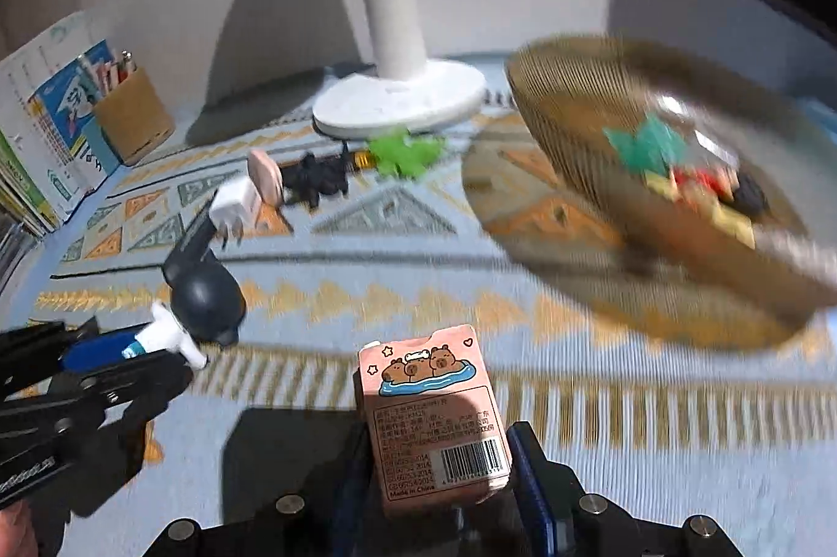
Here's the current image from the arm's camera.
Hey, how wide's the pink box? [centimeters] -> roughly 3.7 cm
